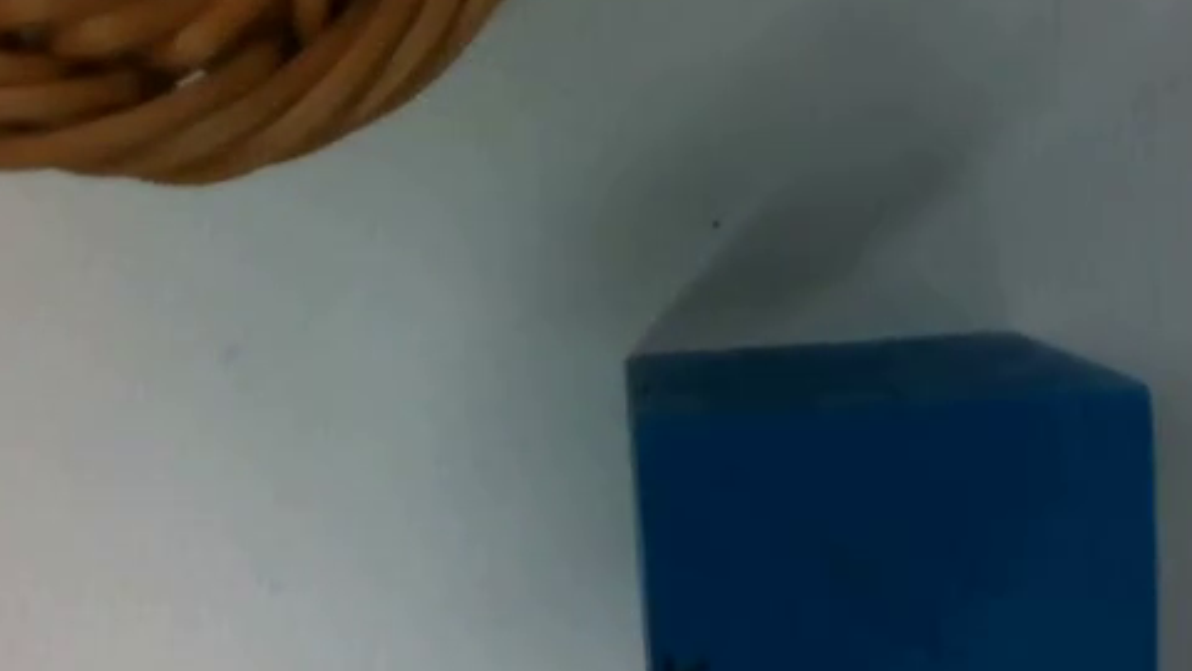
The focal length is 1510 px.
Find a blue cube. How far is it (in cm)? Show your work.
Pixel: (897, 535)
Edge pixels: (648, 629), (1156, 604)
Apparent size = √((1156 − 648)² + (629 − 604)²) = 509 px
Real size ≈ 4.9 cm
Depth = focal length × real size / apparent size = 1510 × 4.9 / 509 = 14.5 cm
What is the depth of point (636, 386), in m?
0.173
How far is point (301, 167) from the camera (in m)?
0.190
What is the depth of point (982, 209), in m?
0.190
